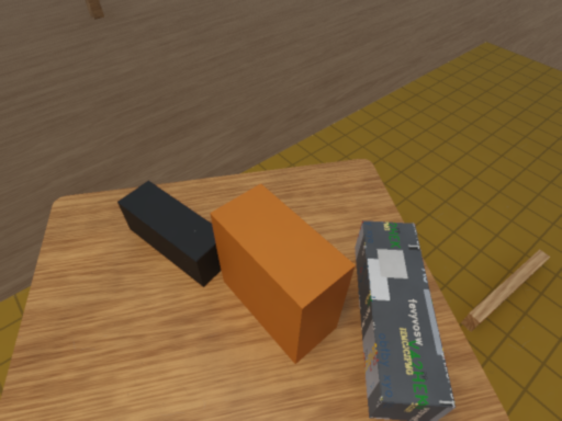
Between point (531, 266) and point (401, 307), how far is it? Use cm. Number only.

16

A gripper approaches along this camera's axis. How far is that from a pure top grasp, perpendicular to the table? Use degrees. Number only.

41

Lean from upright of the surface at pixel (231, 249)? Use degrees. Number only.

0

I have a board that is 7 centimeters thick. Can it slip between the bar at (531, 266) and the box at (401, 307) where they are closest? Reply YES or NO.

NO

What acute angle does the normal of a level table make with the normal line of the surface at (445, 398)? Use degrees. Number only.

0

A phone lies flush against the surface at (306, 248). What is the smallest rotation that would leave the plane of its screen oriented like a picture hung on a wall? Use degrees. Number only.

90

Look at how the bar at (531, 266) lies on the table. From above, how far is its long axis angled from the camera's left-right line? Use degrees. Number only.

36

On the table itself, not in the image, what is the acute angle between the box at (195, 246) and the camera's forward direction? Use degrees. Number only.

53

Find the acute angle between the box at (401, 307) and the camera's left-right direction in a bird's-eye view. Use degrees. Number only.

87

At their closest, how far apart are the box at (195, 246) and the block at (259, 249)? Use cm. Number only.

1

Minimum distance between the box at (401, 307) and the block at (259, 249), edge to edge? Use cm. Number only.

2

